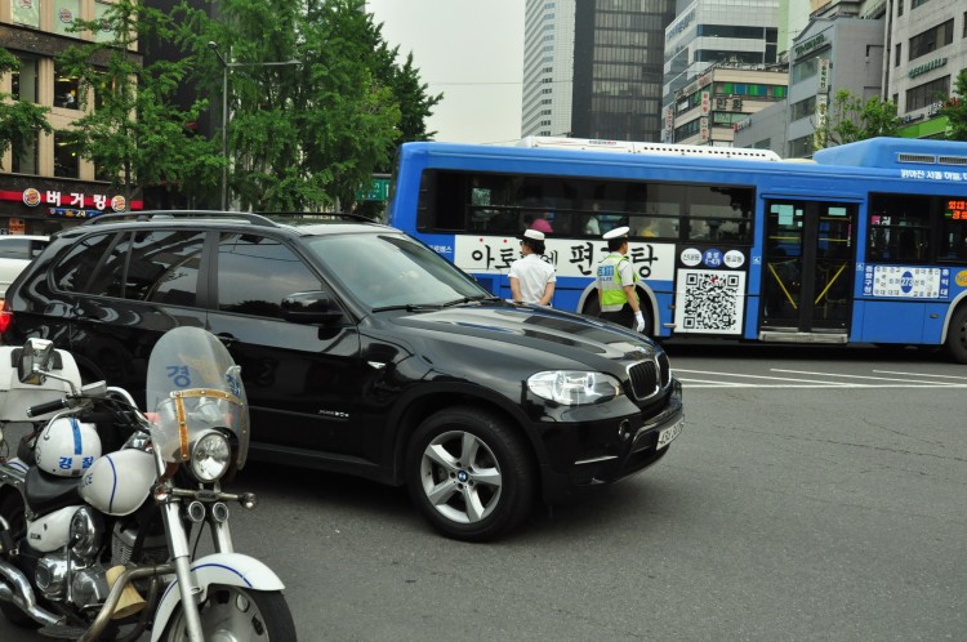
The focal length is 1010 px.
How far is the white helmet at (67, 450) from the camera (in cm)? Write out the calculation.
Endpoints: (34, 447), (101, 447)
True size ~ 22.4 cm
Apparent size = 101 - 34 = 67 px
Depth = focal length * true size / apparent size = 1010 * 22.4 / 67 = 337.7 cm
